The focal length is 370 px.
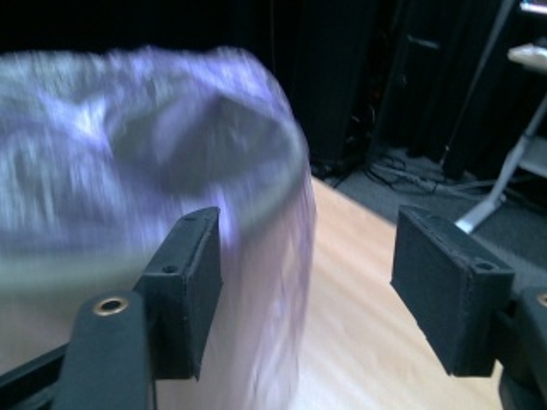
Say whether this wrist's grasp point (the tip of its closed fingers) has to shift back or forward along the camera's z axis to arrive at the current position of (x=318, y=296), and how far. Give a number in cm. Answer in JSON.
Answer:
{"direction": "forward", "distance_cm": 26.2}

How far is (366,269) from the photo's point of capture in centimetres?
41.6

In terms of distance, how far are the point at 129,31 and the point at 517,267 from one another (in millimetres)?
1715

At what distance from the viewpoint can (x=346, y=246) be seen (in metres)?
0.442

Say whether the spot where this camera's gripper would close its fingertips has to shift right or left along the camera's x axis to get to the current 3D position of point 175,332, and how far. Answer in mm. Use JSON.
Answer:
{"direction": "left", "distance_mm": 28}

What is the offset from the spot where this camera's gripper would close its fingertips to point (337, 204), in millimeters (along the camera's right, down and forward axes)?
(79, -8, 399)

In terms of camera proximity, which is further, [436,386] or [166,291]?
[436,386]

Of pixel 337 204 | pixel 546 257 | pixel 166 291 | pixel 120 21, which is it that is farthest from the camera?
pixel 546 257

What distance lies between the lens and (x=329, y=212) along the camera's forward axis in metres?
0.494

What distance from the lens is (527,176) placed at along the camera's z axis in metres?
1.808

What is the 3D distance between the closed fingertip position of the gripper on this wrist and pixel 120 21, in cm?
142.4

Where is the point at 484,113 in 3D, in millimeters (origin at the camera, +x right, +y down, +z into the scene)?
(1033, -448, 1807)

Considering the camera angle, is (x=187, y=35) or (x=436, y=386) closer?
(x=436, y=386)

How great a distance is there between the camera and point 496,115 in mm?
1807

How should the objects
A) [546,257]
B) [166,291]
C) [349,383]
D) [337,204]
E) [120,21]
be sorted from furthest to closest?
[546,257]
[120,21]
[337,204]
[349,383]
[166,291]

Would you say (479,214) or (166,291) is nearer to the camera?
(166,291)

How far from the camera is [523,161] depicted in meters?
1.647

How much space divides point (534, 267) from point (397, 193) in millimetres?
636

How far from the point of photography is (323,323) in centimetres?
34.8

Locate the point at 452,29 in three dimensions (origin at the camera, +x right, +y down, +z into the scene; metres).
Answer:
(0.870, -0.854, 1.796)

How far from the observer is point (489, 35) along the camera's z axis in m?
1.737

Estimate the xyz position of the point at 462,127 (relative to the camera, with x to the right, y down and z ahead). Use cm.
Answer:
(97.1, -40.0, 190.1)

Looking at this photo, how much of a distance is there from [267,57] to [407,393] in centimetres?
148.8

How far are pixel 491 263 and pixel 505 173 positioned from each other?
1.921 metres

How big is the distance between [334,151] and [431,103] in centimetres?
68.8

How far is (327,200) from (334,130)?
1239mm

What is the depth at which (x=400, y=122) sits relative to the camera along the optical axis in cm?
213.7
